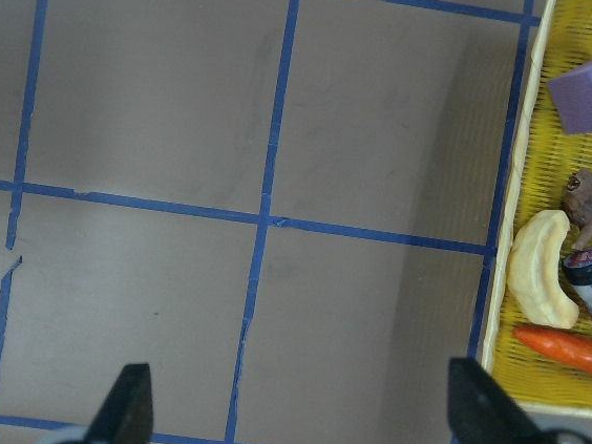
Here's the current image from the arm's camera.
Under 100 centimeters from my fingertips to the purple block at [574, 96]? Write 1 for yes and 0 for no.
1

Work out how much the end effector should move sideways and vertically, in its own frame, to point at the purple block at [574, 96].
27.8 centimeters to the right; 12.1 centimeters up

